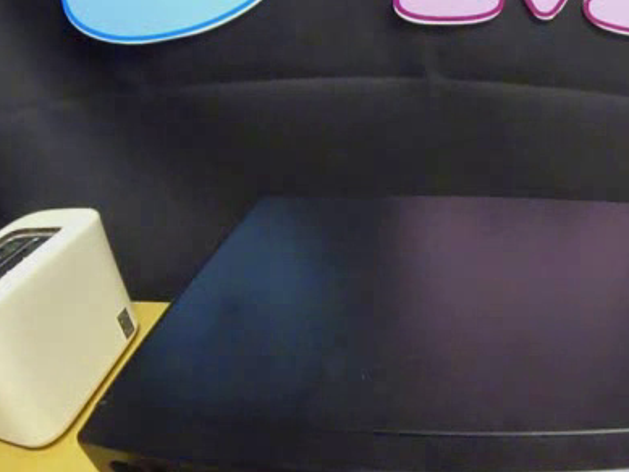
Q1. the depth at the spot at (320, 467)? Roughly is fine.
A1. 0.15 meters

Q2. Depth reading at the black toaster oven at (482, 330)? Roughly is fine.
A2. 0.20 meters

Q3. Figure out whether the spot at (83, 104) or the spot at (105, 341) is nearer the camera.
A3. the spot at (105, 341)

Q4. Along the viewing direction, how far away is the spot at (472, 0)? Roughly is fine.
A4. 0.51 meters

Q5. Check which of the spot at (172, 194) and the spot at (612, 272) is farther from the camera.
A5. the spot at (172, 194)

Q6. How far does the spot at (426, 86) lie from the point of view of this shot? Roughly is fine.
A6. 0.57 meters

